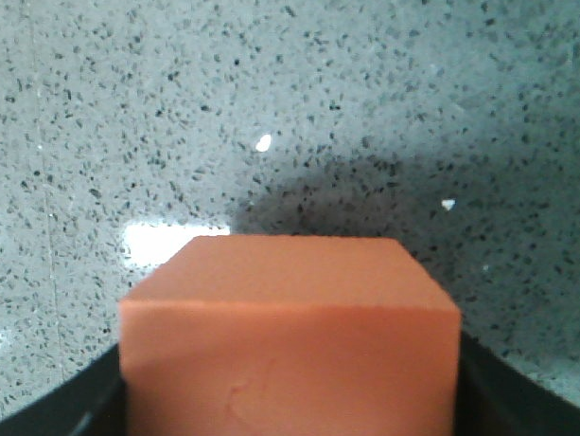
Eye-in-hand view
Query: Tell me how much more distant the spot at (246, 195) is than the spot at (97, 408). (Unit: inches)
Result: approx. 3.1 inches
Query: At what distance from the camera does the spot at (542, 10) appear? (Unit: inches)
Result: approx. 4.9 inches
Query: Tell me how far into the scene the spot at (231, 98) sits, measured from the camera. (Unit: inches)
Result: approx. 5.7 inches
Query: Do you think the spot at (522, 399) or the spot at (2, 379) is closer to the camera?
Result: the spot at (522, 399)
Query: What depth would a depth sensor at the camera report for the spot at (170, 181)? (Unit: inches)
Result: approx. 6.1 inches
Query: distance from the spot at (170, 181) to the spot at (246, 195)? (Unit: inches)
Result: approx. 1.0 inches
